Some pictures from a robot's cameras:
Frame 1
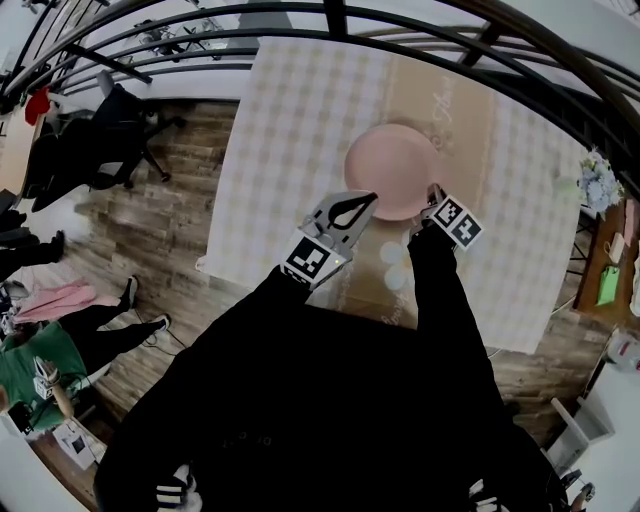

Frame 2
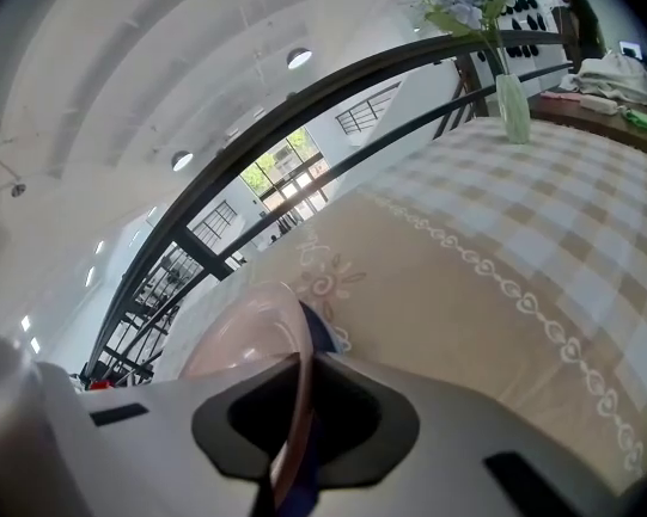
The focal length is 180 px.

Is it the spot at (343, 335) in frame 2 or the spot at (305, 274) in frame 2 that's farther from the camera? The spot at (305, 274) in frame 2.
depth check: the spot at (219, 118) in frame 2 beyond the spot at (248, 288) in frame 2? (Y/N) Y.
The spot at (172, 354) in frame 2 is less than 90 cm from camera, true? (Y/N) Y.
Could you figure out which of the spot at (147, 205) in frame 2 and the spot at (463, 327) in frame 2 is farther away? The spot at (147, 205) in frame 2.
